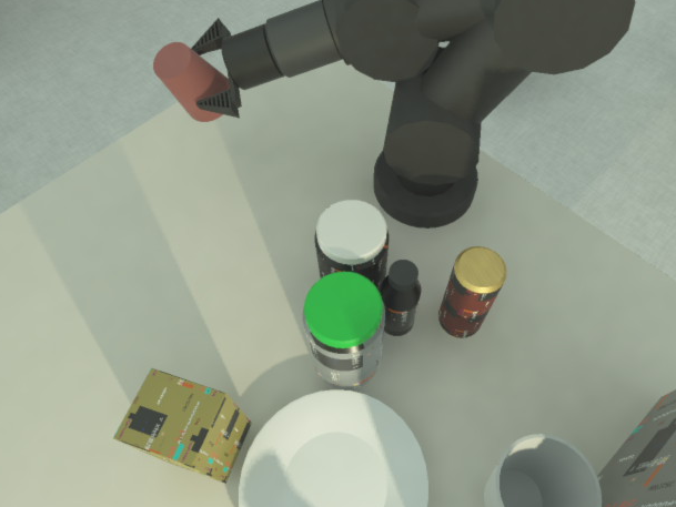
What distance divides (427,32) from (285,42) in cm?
15.6

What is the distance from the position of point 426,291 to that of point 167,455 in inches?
13.57

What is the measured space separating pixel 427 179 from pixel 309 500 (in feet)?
1.23

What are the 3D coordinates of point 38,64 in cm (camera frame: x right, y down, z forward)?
(-100.7, -63.9, 183.4)

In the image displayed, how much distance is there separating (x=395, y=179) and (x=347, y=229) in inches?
7.48

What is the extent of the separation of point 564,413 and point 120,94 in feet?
5.50

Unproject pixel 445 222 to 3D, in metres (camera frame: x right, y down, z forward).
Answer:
(0.143, -0.042, 0.682)

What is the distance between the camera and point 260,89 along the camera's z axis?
2.726 ft

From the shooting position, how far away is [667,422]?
47.4 cm

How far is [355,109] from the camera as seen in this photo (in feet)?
2.64

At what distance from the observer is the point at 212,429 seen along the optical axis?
46.4cm

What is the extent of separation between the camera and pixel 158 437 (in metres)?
0.45

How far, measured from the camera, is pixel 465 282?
0.51 metres

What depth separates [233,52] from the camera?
0.59 metres

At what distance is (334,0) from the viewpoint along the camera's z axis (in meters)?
0.55

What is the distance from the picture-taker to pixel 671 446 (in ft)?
1.36

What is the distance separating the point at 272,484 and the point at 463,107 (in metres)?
0.43

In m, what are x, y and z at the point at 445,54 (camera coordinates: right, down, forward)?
(0.110, -0.203, 0.522)
